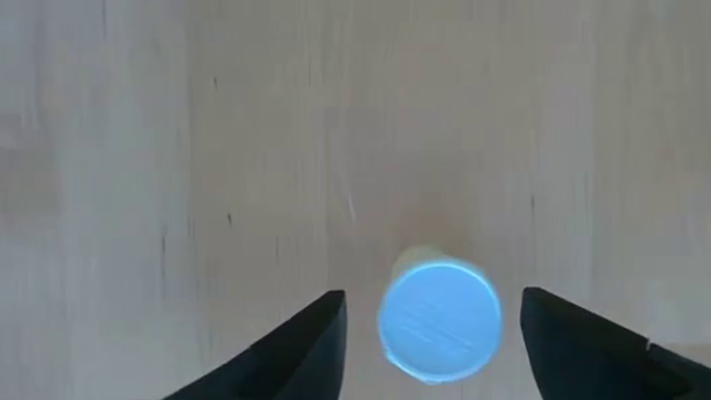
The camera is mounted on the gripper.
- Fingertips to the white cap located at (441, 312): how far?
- About 0.019 meters straight-line.
